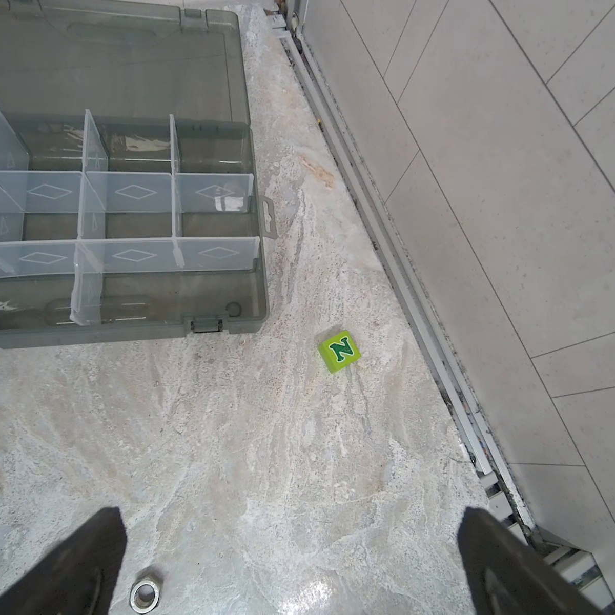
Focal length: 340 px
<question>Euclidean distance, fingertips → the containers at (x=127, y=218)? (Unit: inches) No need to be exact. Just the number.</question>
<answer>14</answer>
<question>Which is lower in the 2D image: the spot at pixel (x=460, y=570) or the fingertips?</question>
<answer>the spot at pixel (x=460, y=570)</answer>
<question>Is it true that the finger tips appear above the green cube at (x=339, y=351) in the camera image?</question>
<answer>no</answer>
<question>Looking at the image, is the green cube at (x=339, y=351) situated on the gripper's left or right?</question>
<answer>right</answer>
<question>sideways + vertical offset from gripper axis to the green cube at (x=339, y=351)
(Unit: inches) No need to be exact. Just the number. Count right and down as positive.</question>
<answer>[2, 3]</answer>
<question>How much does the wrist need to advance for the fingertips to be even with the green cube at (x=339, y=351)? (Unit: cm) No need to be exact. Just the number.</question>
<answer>22</answer>
